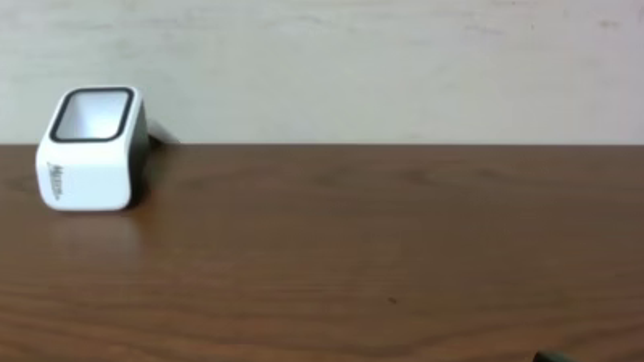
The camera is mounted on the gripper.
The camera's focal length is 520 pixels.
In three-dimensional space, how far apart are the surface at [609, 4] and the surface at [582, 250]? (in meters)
Estimated: 0.260 meters.
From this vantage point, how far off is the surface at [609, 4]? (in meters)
The depth is 0.552 meters.
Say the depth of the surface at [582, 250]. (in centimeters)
Somewhere near 43.6 centimeters.
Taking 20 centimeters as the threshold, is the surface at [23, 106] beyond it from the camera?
yep
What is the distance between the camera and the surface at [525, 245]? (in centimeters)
44.1 centimeters.
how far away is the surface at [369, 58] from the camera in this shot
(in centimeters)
Looks like 56.9 centimeters.
